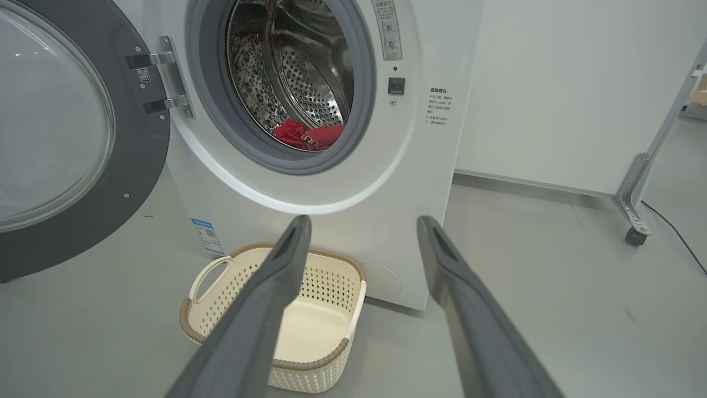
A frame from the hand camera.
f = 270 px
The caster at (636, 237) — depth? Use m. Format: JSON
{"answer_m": 0.728}

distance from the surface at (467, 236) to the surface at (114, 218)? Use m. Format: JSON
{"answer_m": 0.791}

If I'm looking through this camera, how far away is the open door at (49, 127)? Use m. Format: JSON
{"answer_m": 0.325}

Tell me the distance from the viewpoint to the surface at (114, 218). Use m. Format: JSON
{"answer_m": 0.417}

